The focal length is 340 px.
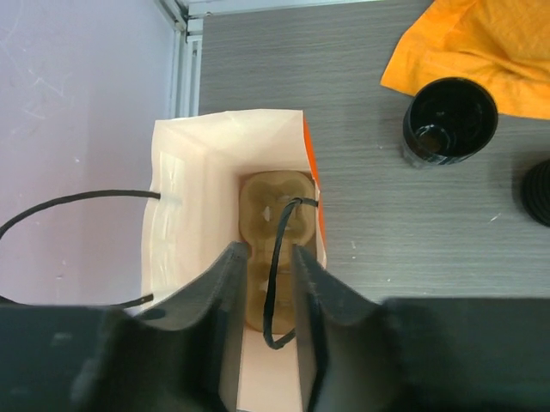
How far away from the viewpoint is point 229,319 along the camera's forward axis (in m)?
0.09

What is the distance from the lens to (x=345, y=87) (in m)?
0.50

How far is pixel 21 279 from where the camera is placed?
0.32m

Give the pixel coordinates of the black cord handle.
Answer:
(273, 272)

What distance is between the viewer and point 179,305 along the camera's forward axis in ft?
0.26

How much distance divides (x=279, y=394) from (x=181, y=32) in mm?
604

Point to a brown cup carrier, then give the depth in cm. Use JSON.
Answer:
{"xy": [275, 202], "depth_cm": 49.4}

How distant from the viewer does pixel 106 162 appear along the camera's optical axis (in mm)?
432

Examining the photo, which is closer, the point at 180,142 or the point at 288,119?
the point at 288,119

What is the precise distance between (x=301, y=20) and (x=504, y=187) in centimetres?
38.5

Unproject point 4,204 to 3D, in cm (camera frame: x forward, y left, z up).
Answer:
(29.8, 24.2, 0.3)

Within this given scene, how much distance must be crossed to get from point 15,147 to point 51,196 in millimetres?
61

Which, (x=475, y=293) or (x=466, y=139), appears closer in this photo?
(x=466, y=139)

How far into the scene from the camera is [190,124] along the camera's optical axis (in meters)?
0.25

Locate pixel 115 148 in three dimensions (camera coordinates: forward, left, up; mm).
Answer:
(448, 214, 80)

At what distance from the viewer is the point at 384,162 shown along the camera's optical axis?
48.0 centimetres

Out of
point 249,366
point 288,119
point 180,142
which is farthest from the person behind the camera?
point 249,366

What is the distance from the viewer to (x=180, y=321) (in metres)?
0.07
